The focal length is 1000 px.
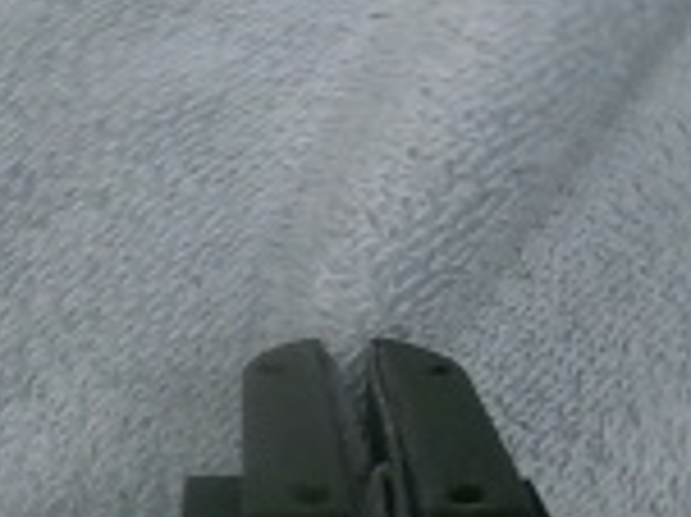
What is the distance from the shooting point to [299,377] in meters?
0.10

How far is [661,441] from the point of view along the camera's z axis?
0.12 metres

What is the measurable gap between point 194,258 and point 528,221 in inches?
1.75

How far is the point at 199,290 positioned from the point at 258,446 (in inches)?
1.41

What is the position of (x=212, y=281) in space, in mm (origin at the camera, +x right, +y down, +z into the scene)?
(-16, 3, 119)

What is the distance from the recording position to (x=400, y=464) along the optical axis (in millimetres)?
86

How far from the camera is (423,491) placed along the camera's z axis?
3.10 inches

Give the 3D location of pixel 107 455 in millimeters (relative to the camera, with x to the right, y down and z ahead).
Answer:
(-25, 21, 102)

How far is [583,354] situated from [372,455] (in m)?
0.03

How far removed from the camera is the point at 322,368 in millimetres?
102

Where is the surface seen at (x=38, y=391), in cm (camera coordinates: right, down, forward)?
(-3.4, 1.5, 10.5)

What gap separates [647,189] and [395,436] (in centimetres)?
6.9

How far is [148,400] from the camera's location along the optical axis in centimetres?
10.8

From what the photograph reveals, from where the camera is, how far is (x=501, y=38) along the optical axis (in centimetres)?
15.0

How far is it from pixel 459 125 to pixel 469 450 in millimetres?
62

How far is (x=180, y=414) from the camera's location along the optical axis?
0.354 ft

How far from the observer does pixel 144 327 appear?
113 mm
